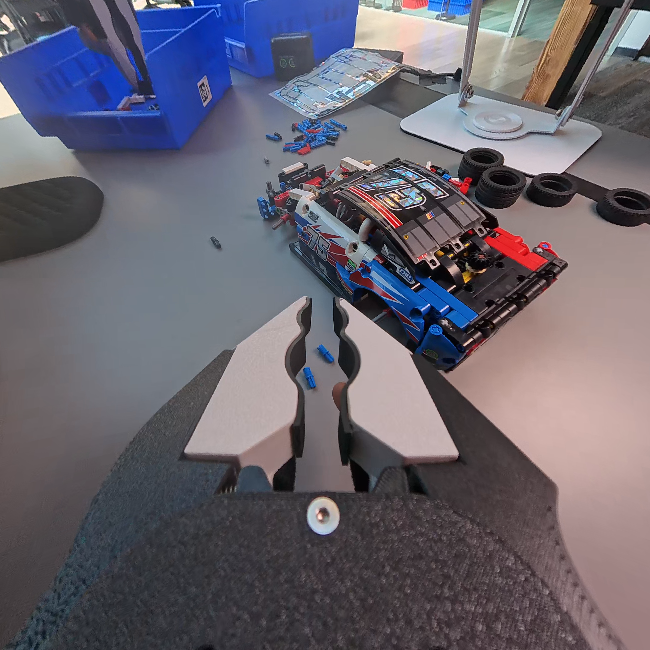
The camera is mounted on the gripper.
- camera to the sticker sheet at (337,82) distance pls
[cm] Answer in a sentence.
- The sticker sheet at (337,82) appears at a camera distance of 46.9cm.
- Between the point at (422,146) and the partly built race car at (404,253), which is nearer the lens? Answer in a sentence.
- Of the point at (422,146) and the partly built race car at (404,253), the one nearer the lens is the partly built race car at (404,253).
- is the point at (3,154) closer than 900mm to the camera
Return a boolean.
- True
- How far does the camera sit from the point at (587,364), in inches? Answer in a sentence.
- Measured from the camera, the point at (587,364) is 7.6in away.
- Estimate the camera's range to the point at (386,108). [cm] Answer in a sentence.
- Looking through the camera, the point at (386,108) is about 44.3cm away.
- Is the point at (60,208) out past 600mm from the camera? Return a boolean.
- False
